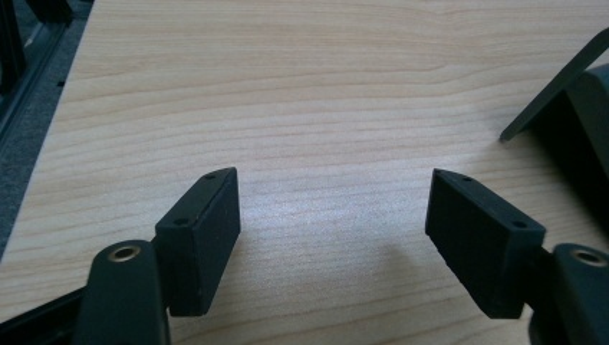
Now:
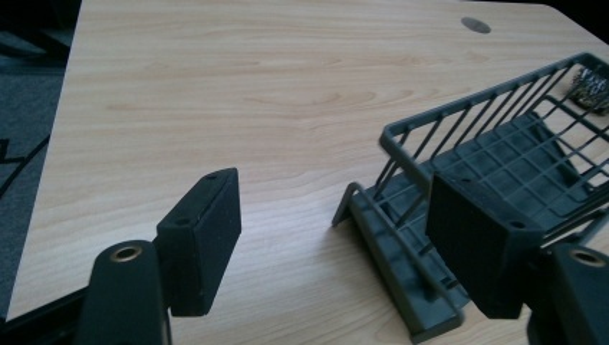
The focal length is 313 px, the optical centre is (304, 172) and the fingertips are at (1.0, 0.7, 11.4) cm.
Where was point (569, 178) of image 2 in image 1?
out of view
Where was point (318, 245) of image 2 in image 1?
[481, 164]
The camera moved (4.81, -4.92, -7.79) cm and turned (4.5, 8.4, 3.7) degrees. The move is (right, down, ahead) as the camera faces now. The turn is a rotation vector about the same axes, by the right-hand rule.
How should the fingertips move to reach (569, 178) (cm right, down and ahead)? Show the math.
In image 1: out of view, so can't triangulate
Depth by eye ≈ 26.8 cm
Right of the camera ≈ 23.0 cm
Down from the camera ≈ 0.5 cm
Offset = (right, down, depth) - fingertips = (23.0, 0.5, 26.8) - (1.0, 0.7, 11.4) = (22.0, -0.2, 15.4) cm
Between the fingers? no
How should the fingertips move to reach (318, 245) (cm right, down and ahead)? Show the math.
In image 1: (481, 164)
Lens distortion: small
Corrected for the turn = (481, 164) rotated by (-4.5, -8.4, -3.7) degrees = (425, 179)
Disparity in x = 425 - 318 = 107 px
Pixels from centre = 425 - 304 = 121 px
Depth = (focal length · move right - pixels from centre · move ahead) / disparity = (313 · 4.81 - 121 · (-7.79)) / 107 = (1505.53 - (-942.59)) / 107 = 2448.12 / 107 = 22.9 cm
Right of the camera = (x - centre x) · depth / focal length = (318 - 304) · 22.9 / 313 = 1.0 cm
Down from the camera = (y - centre y) · depth / focal length = (245 - 172) · 22.9 / 313 = 5.3 cm
Offset = (right, down, depth) - fingertips = (1.0, 5.3, 22.9) - (1.0, 0.7, 11.4) = (0.0, 4.6, 11.5) cm
Between the fingers? no
